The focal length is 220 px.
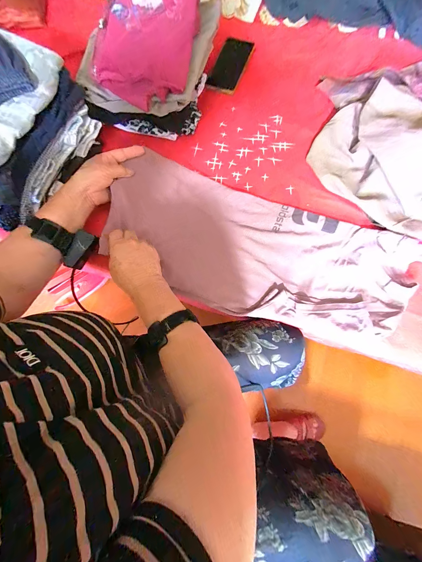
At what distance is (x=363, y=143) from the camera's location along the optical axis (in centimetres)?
42.3

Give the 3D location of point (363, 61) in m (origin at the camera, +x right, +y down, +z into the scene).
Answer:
(0.385, -0.554, 0.543)

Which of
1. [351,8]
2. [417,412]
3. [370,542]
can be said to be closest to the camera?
[370,542]

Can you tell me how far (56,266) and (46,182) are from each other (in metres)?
0.16

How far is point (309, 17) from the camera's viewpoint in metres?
0.57

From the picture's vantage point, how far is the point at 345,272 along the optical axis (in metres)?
0.41

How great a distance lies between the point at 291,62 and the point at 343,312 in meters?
0.62

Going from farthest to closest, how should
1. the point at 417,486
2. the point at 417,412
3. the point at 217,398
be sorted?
the point at 417,412 > the point at 417,486 > the point at 217,398

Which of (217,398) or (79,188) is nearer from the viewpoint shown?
(217,398)

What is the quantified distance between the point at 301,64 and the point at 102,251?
660 mm

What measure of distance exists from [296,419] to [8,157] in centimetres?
98.2

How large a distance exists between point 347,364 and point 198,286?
3.525 feet

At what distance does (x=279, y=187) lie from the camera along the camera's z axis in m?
0.46

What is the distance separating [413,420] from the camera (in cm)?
86.6

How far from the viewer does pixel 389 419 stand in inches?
34.57

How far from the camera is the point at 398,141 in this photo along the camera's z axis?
0.39 m

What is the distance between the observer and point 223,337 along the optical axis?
40.7cm

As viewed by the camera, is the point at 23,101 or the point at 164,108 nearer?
the point at 23,101

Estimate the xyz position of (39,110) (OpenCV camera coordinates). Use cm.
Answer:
(-27.3, -27.3, 34.9)

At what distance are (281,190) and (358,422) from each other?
102.2cm

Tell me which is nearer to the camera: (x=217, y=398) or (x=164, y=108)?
(x=217, y=398)

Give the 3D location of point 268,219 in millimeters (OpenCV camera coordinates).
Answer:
(113, -122, 432)

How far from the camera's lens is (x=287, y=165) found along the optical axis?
1.539ft
